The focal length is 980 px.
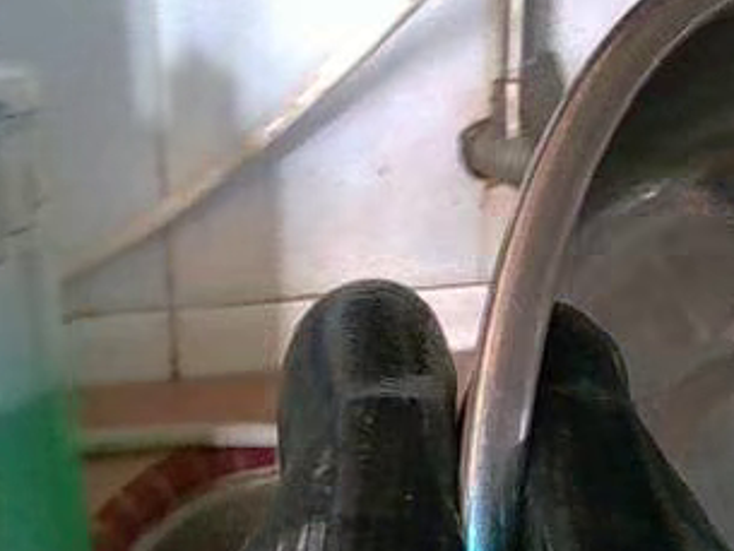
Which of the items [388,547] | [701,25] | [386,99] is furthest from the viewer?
[386,99]

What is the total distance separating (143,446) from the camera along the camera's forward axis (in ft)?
1.32

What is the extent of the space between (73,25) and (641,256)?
12.95 inches

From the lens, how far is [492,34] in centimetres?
46.6

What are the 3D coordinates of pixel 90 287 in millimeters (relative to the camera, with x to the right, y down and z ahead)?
(-127, 6, 444)

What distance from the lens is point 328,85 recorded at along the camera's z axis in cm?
44.1

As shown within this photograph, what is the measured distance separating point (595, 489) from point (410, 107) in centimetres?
40.9

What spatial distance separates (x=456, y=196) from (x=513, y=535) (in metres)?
0.42

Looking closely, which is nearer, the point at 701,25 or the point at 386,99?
the point at 701,25

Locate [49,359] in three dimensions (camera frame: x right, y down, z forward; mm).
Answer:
(-91, 24, 278)

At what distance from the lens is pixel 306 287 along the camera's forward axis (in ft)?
1.56

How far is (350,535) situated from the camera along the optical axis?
0.206 feet

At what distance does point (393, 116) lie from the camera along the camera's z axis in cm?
46.4

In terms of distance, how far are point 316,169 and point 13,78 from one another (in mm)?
215

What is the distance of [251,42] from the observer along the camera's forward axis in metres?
0.44

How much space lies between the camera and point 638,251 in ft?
0.50

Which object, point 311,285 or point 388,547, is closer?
point 388,547

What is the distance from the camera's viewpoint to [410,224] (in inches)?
18.97

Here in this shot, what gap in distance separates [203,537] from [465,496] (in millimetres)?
328

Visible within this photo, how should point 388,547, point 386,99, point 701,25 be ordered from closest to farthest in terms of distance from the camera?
point 388,547, point 701,25, point 386,99

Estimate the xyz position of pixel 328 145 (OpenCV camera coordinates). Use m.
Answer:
(-0.018, -0.061, 0.459)

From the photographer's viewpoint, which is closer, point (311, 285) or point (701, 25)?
point (701, 25)

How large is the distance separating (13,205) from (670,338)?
6.95 inches
